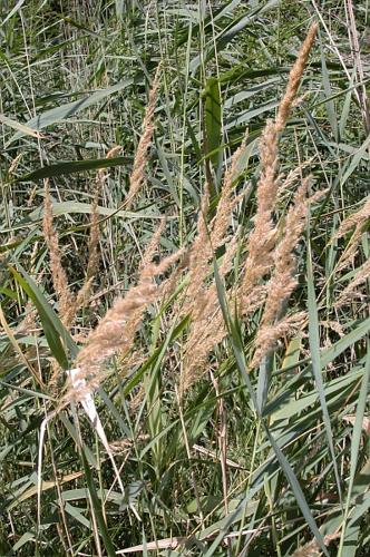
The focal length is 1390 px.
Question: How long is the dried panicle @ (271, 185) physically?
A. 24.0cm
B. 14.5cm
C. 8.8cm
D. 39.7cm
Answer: A.

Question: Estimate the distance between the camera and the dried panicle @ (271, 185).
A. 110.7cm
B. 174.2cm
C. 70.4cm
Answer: A.

